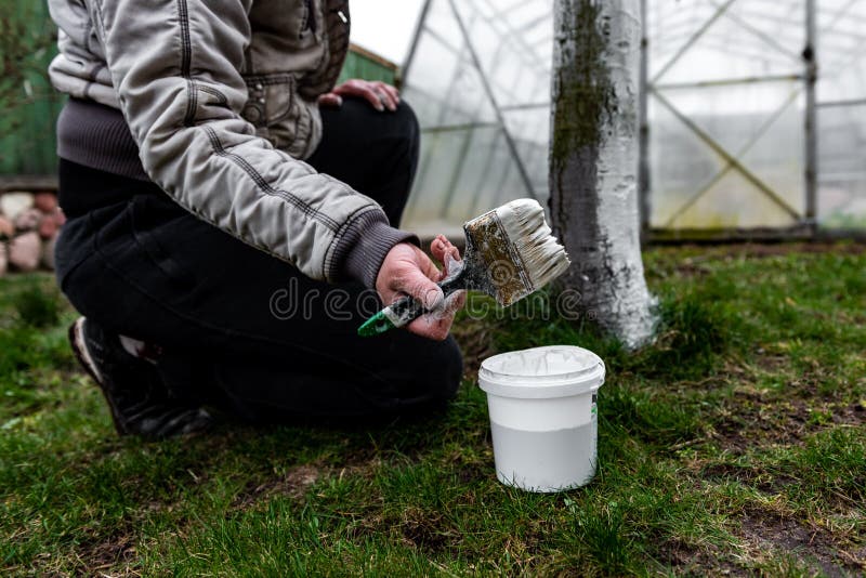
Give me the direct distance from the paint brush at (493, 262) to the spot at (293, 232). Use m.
0.210 m

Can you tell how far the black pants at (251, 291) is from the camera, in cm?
123.2 cm

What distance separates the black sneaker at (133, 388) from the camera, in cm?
135.7 cm

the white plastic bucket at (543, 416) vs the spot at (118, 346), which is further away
the spot at (118, 346)

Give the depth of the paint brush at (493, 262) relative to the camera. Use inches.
39.5 in

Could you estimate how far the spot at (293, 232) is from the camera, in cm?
99.8 cm

